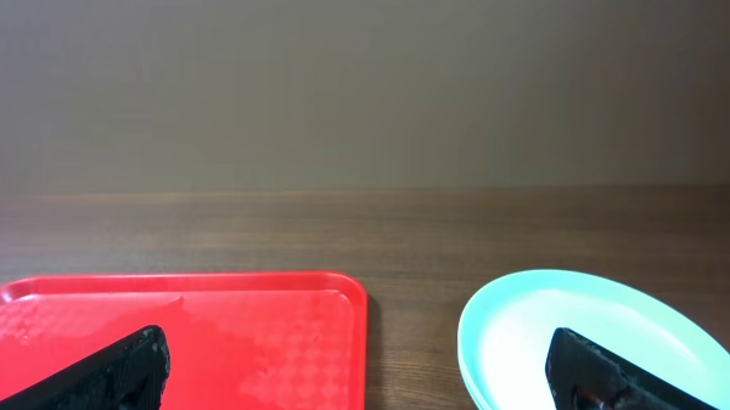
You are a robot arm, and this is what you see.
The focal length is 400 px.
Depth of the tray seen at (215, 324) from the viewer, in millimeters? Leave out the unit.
366
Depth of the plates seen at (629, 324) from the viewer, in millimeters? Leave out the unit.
325
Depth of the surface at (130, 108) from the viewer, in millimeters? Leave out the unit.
604
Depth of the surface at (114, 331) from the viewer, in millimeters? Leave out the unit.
362
